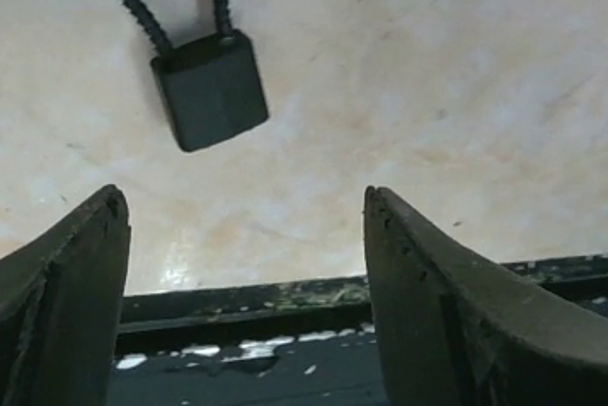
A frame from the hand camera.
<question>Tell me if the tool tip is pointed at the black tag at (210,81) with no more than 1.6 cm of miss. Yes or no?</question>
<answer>No.</answer>
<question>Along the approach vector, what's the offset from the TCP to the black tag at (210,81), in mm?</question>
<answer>The black tag at (210,81) is 67 mm ahead.</answer>
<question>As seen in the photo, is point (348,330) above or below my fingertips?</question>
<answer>Point (348,330) appears below the fingertips in the photo.</answer>
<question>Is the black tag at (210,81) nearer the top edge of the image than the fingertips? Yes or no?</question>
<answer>Yes.</answer>
